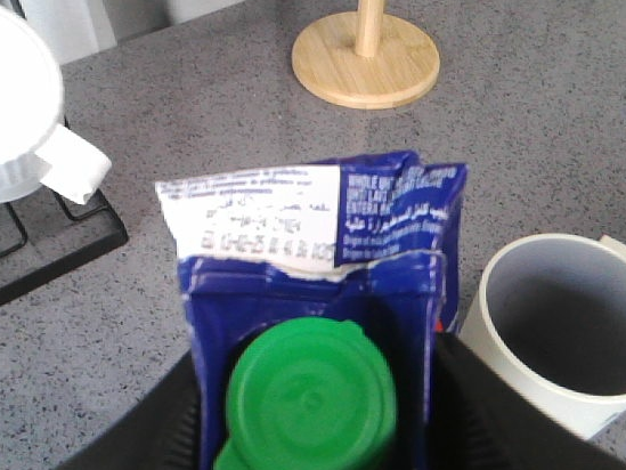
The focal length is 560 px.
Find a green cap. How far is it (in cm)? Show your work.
Pixel: (309, 421)
Endpoints: (225, 408), (392, 440)
Size in the image = √((392 - 225)² + (440 - 408)²) = 170 px
Physical size ≈ 2.7 cm
Distance = focal length × physical size / size in the image = 560 × 2.7 / 170 = 8.9 cm
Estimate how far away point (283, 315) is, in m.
0.099
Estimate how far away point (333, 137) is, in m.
0.452
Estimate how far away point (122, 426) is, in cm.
8.2
